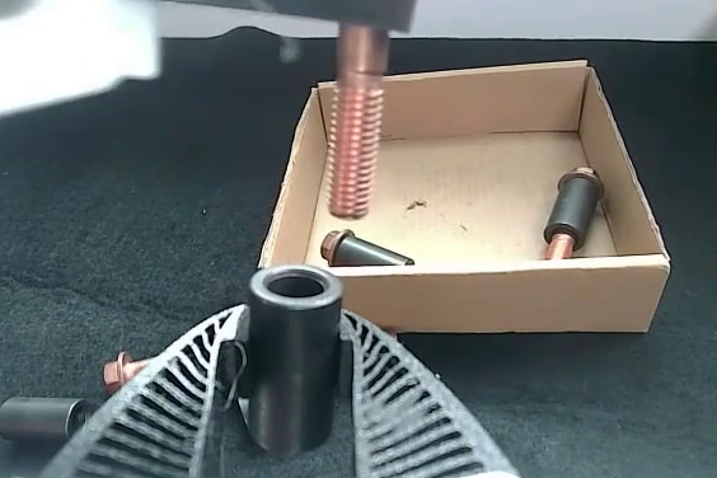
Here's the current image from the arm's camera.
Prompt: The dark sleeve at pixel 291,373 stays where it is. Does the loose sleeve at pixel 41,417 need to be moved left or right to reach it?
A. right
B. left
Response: A.

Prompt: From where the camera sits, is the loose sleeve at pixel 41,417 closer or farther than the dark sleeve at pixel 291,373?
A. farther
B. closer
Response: A.

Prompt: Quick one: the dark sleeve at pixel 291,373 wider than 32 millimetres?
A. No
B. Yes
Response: A.

